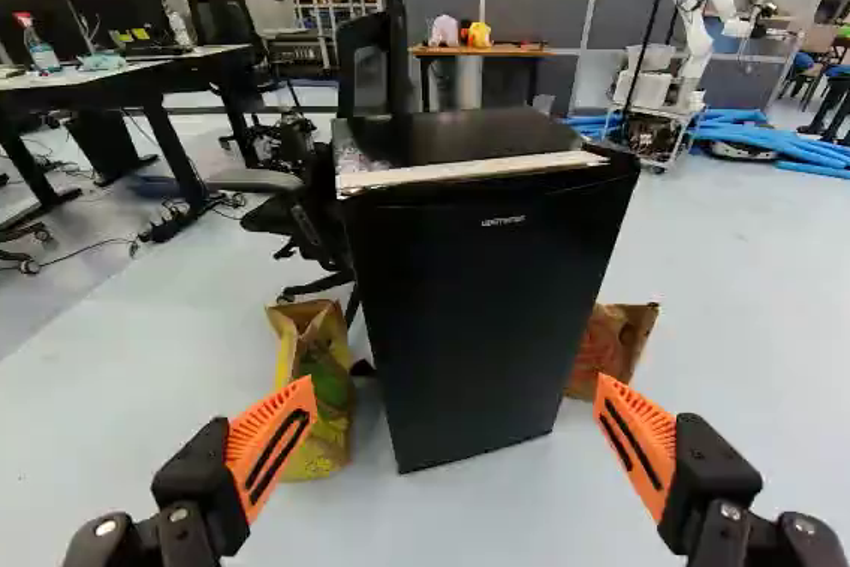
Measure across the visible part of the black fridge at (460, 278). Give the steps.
Physical size ≈ 45.1 cm
Opposite edges: (361, 298), (612, 248)
Size in the image = √((612 - 361)² + (298 - 248)²) = 256 px
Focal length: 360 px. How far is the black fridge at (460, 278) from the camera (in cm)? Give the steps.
Distance = focal length × physical size / size in the image = 360 × 45.1 / 256 = 63.4 cm
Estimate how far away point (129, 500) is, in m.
0.932
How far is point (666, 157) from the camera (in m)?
2.599
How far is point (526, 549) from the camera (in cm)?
85.0
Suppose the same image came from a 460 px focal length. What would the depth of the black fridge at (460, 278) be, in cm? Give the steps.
Distance = focal length × physical size / size in the image = 460 × 45.1 / 256 = 81.0 cm
